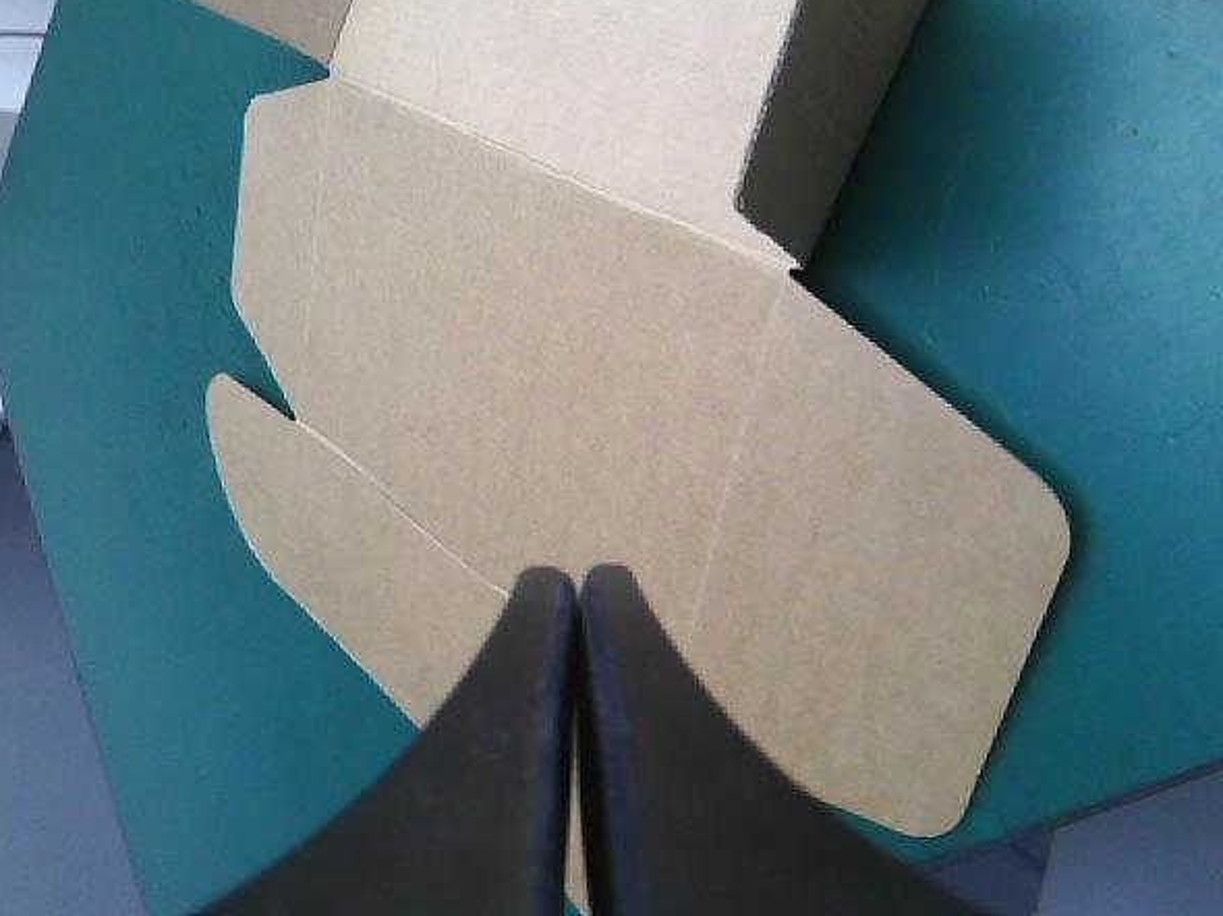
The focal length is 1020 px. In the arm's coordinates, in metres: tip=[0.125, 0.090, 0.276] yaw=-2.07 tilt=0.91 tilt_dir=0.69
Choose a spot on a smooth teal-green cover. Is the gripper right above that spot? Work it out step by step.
Smooth teal-green cover: pixel (1045, 282)
Going straight down, the gripper lands at: (1175, 484)
Error right in the image ≈ -0.032 m
Error up in the image ≈ 0.048 m
Image right, in the arm's axes = (cos(yaw), sin(yaw)) = (cos(-2.07), sin(-2.07)) = (-0.479, -0.878)
Image up, in the arm's axes = (-sin(yaw), cos(yaw)) = (0.878, -0.479)
Move = error right × image right + error up × image up = -0.032 × (-0.479, -0.878) + 0.048 × (0.878, -0.479) = (0.057, 0.005) m
New position = tip + move = (0.125, 0.090) + (0.057, 0.005) = (0.182, 0.095) m
Distance to move = √(0.057² + 0.005²) = 0.057 m
Lined up (within 0.02 m)? 0.057 ≥ 0.02, so no
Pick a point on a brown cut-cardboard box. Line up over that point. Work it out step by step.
Brown cut-cardboard box: pixel (539, 347)
Going straight down, the gripper lands at: (1175, 484)
Error right in the image ≈ -0.224 m
Error up in the image ≈ 0.022 m
Image right, in the arm's axes = (cos(yaw), sin(yaw)) = (cos(-2.07), sin(-2.07)) = (-0.479, -0.878)
Image up, in the arm's axes = (-sin(yaw), cos(yaw)) = (0.878, -0.479)
Move = error right × image right + error up × image up = -0.224 × (-0.479, -0.878) + 0.022 × (0.878, -0.479) = (0.127, 0.186) m
New position = tip + move = (0.125, 0.090) + (0.127, 0.186) = (0.252, 0.276) m
Distance to move = √(0.127² + 0.186²) = 0.225 m
Already lined up (within 0.02 m)? 0.225 ≥ 0.02, so no
